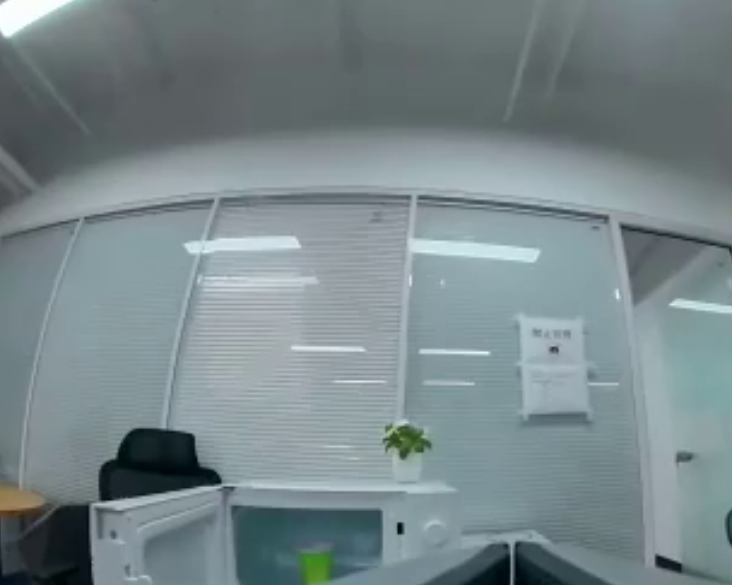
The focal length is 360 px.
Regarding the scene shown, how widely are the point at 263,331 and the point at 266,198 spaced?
0.755 metres

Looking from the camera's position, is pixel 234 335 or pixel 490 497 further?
pixel 234 335

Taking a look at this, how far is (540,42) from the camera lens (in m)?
1.833

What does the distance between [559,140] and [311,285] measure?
5.576 feet

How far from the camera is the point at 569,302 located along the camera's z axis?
5.191ft

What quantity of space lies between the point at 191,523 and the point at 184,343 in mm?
1462

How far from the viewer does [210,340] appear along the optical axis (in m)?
1.802

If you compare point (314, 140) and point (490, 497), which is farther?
point (314, 140)

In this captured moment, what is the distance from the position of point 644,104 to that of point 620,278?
4.563 ft

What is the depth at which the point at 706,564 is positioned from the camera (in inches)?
41.70

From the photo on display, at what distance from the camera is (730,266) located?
157.5 centimetres

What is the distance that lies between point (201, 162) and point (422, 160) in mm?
1324

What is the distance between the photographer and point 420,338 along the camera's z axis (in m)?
1.622

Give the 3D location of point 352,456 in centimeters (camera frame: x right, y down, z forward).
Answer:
(-8.5, 66.1, 144.9)

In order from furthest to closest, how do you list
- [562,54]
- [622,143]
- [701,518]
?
[622,143] → [562,54] → [701,518]

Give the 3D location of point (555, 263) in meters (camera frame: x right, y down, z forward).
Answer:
(0.930, -0.179, 1.686)

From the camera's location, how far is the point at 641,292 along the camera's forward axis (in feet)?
5.310

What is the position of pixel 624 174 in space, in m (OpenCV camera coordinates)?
(1.520, -0.829, 1.877)

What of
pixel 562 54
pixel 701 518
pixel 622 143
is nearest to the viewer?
pixel 701 518

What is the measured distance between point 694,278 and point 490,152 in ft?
4.876

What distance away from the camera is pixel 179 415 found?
1676 millimetres

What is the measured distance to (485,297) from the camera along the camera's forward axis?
1.664 meters

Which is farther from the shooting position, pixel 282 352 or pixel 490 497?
pixel 282 352
